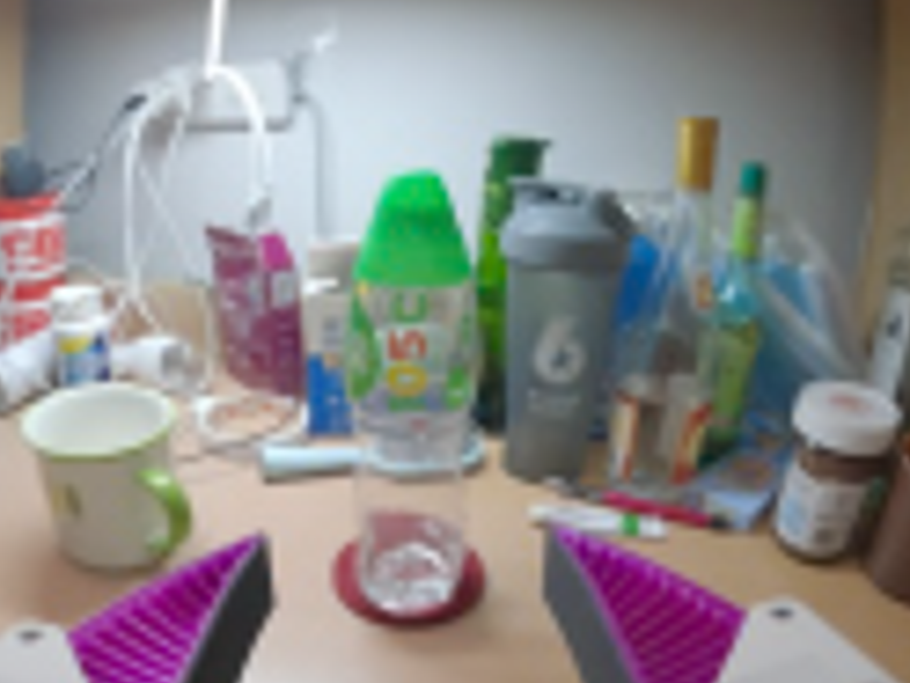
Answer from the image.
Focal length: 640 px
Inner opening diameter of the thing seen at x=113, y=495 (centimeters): 9.2
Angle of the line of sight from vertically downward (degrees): 70
